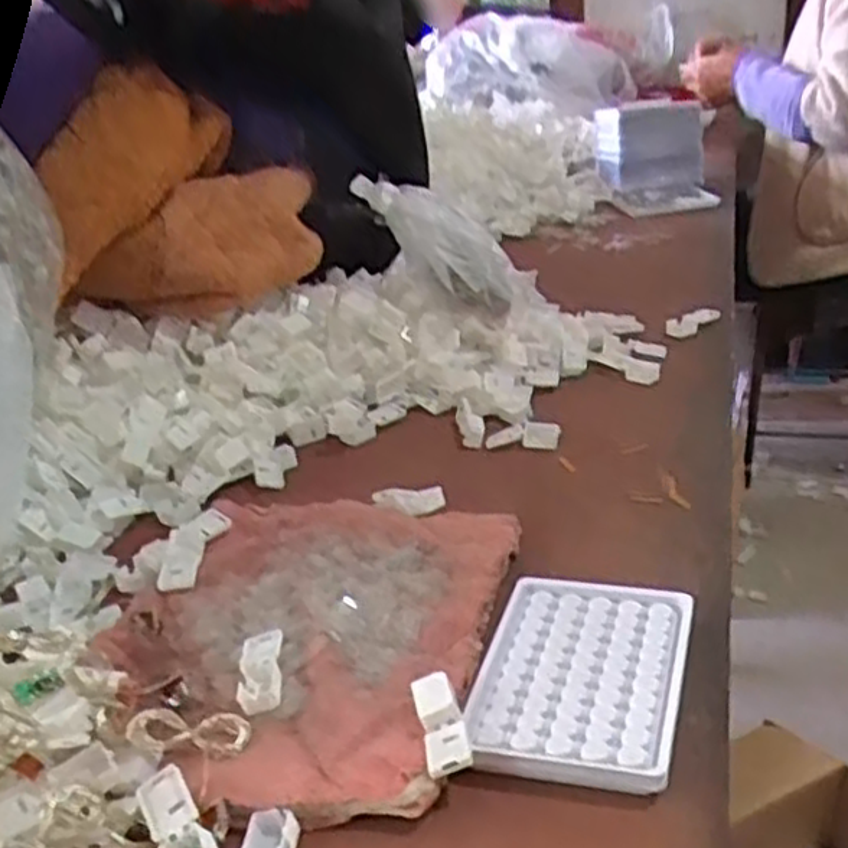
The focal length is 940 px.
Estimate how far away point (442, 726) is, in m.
0.411
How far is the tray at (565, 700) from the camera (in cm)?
45.9
